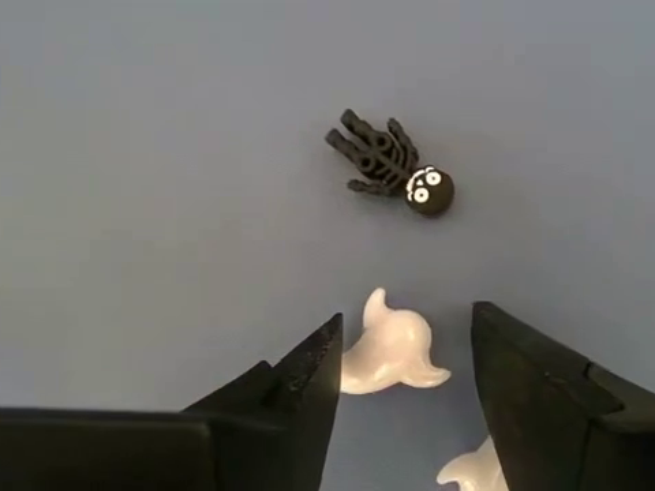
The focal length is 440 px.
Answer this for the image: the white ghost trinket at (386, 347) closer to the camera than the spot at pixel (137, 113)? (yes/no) yes
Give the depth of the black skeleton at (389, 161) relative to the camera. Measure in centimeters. I'd estimate 10.4 centimeters.
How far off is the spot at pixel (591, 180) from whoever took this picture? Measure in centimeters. 10.4 centimeters.
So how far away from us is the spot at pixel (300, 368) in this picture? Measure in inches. I'd estimate 2.9 inches.
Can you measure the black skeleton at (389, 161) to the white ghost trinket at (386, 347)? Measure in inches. 1.7 inches
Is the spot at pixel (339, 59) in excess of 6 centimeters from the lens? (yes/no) yes
